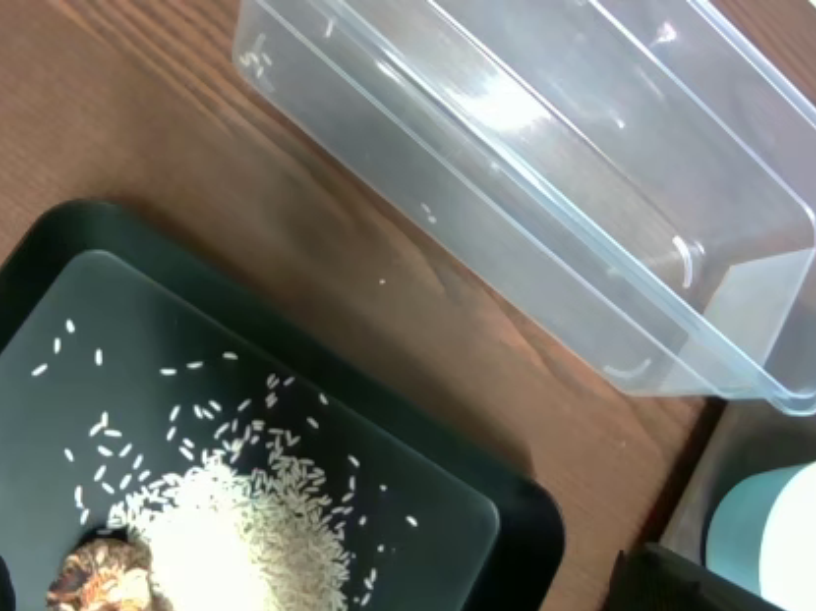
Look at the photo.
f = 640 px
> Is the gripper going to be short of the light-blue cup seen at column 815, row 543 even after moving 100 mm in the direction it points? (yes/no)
yes
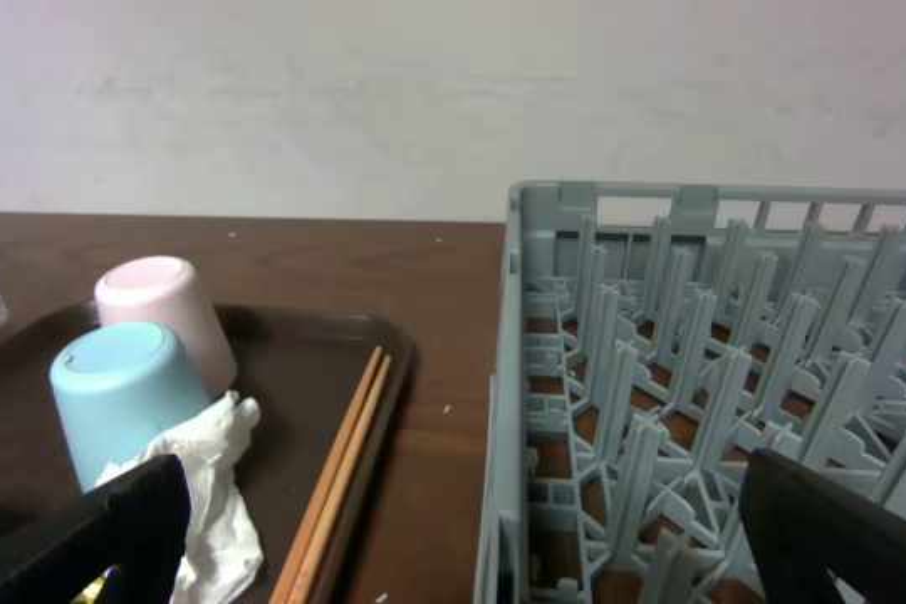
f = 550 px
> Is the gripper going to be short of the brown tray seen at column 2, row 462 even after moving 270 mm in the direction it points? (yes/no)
no
